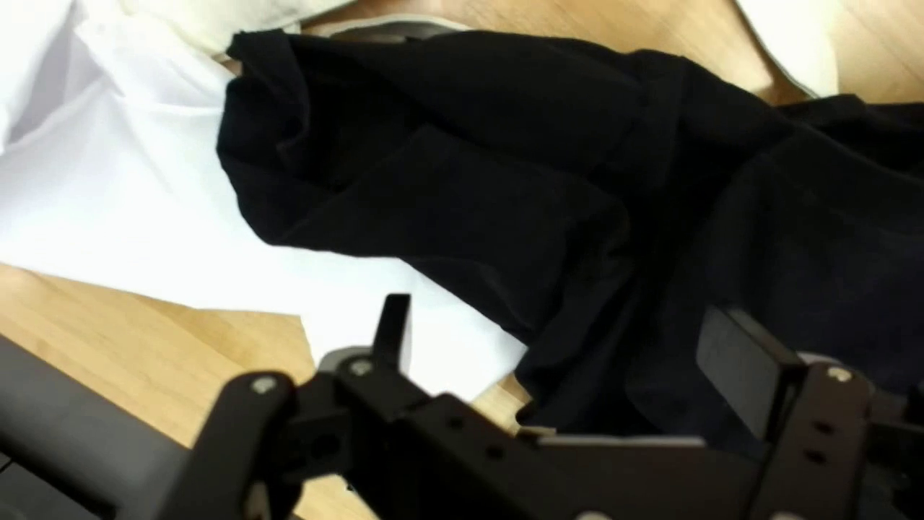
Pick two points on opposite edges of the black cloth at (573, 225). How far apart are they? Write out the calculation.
Actual span ≈ 19.9 cm
Endpoints: (556, 426), (590, 43)
Span in the image = √((590 - 556)² + (426 - 43)²) = 385 px
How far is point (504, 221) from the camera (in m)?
0.222
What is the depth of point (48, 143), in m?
0.259
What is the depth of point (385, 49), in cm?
20.6
